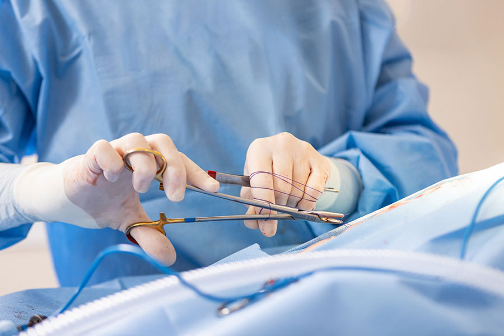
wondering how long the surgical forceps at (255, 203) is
approximately 191 mm
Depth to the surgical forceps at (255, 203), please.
approximately 501 mm
